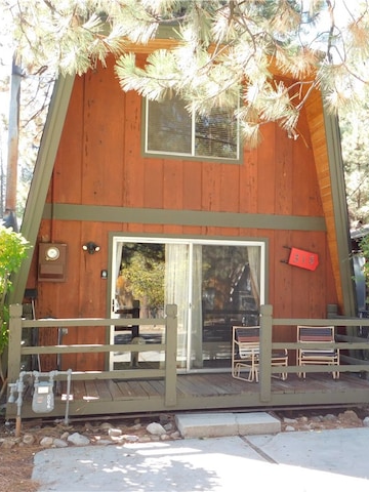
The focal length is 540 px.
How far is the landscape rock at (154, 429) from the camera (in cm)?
534.8
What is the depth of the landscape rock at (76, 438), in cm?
490.6
